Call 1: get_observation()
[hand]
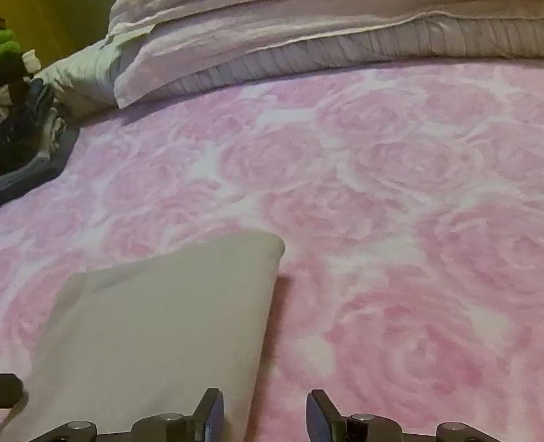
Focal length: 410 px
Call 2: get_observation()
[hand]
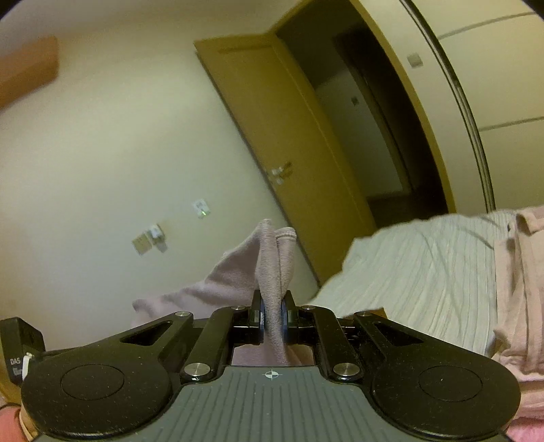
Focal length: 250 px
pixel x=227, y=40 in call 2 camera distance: 164 centimetres
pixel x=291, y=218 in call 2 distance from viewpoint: 184 centimetres
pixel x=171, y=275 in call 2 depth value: 140 centimetres
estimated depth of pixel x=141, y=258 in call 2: 130 centimetres
